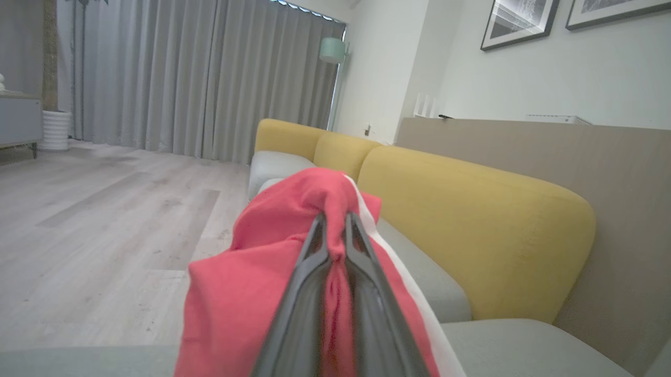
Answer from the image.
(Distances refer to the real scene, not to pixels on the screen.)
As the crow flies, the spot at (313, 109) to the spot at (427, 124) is 7 feet.
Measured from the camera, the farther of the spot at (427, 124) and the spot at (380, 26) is the spot at (380, 26).
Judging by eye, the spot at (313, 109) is 11 feet from the camera.
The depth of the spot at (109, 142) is 10 feet.
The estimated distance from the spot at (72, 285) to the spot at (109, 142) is 9 feet.
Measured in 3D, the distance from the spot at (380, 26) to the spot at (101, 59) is 10 feet.
